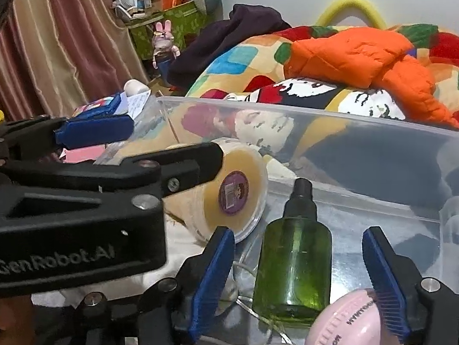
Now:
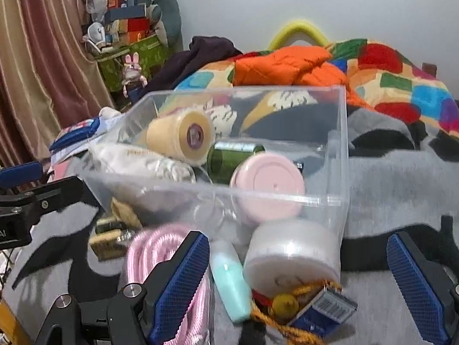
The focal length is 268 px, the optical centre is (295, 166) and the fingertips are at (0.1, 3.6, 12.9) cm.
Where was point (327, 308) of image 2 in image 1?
out of view
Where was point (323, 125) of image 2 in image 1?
[433, 175]
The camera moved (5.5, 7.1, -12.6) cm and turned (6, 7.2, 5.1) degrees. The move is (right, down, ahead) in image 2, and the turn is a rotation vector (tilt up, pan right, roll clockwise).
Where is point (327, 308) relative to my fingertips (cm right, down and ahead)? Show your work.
Match in image 1: out of view, so can't triangulate
Depth ≈ 14.9 cm
Right of the camera ≈ 1.9 cm
Down from the camera ≈ 8.8 cm
Offset = (right, down, depth) - fingertips = (1.9, 8.8, 14.9) - (0.1, 3.6, 12.9) = (1.8, 5.2, 2.0) cm
Would closing now pinch that exact spot? no
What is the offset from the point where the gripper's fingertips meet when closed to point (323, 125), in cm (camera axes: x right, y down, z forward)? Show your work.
Match in image 1: (433, 175)
Lens distortion: too large to triangulate
Depth ≈ 30.6 cm
Right of the camera = (x - centre x) · depth / focal length = (323 - 295) · 30.6 / 268 = 3.2 cm
Down from the camera = (y - centre y) · depth / focal length = (125 - 166) · 30.6 / 268 = -4.7 cm
Offset = (right, down, depth) - fingertips = (3.2, -4.7, 30.6) - (0.1, 3.6, 12.9) = (3.1, -8.3, 17.7) cm
Would closing now pinch that exact spot? no
